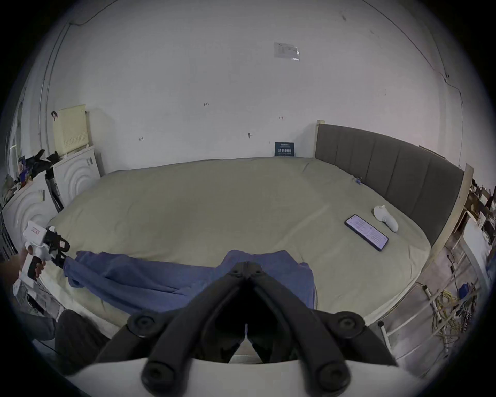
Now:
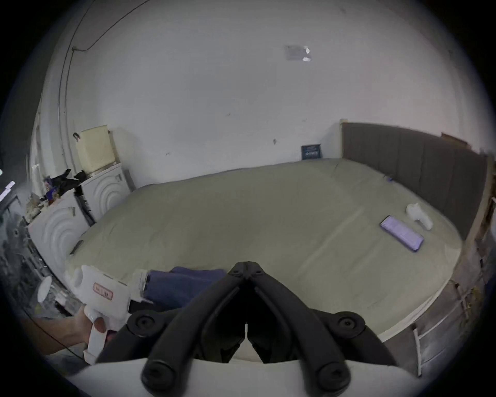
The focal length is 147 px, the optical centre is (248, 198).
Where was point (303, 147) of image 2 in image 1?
[277, 144]
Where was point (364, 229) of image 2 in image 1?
[329, 226]
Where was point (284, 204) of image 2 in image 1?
[251, 197]
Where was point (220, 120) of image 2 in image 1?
[197, 109]
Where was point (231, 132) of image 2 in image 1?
[207, 122]
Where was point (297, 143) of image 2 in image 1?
[271, 139]
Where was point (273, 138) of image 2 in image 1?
[248, 132]
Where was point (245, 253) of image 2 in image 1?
[208, 242]
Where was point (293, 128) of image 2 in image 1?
[269, 124]
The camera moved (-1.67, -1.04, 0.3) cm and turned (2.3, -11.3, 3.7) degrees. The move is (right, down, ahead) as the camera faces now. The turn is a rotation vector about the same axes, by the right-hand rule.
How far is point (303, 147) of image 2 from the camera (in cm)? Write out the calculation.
In image 1: (277, 144)
Lens distortion: too large to triangulate
Depth ≈ 112.9 cm
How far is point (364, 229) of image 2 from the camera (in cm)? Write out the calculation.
In image 1: (329, 226)
Lens distortion: too large to triangulate
Depth ≈ 34.9 cm
